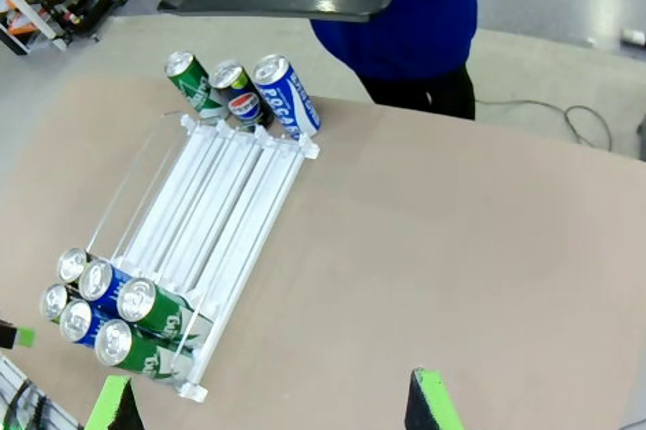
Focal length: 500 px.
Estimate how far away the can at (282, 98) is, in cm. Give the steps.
True size ~ 4.9 cm
Endpoints: (270, 106), (302, 88)
Size in pixels = sqrt((302 - 270)**2 + (106 - 88)**2) = 37 px
Depth = focal length * true size / size in pixels = 500 * 4.9 / 37 = 66.2 cm
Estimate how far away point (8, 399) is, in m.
0.910
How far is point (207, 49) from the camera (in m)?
2.262
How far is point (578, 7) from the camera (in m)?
1.643
